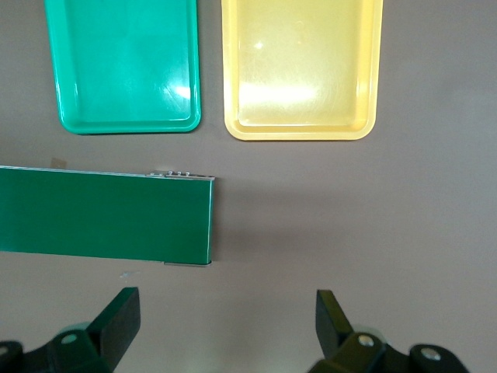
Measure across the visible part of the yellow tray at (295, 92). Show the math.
True span ~ 26.5 cm
Opposite edges: (224, 70), (378, 70)
Apparent span = 378 - 224 = 154 px
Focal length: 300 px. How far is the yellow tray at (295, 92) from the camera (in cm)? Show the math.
Depth = focal length * true span / apparent span = 300 * 26.5 / 154 = 51.6 cm
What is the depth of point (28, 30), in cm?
52.5
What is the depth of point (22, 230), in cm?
51.8
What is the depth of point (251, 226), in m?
0.584
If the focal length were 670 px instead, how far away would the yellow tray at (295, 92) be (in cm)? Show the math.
Depth = focal length * true span / apparent span = 670 * 26.5 / 154 = 115.3 cm
